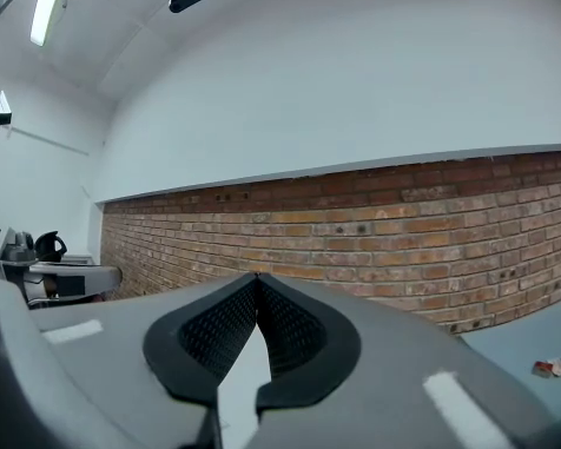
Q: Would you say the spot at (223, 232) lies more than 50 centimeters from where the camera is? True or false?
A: true
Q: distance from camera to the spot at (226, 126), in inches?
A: The estimated depth of the spot at (226, 126) from the camera is 29.1 inches.
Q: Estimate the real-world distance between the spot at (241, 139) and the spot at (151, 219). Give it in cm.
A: In the real scene, the spot at (241, 139) and the spot at (151, 219) are separated by 103.0 centimeters, point to point.
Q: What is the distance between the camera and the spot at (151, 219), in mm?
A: The distance from the camera to the spot at (151, 219) is 1187 millimeters.
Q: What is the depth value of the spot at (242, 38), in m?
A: From the lens, the spot at (242, 38) is about 0.732 meters away.
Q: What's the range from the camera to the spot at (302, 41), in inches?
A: The depth of the spot at (302, 41) is 23.1 inches.
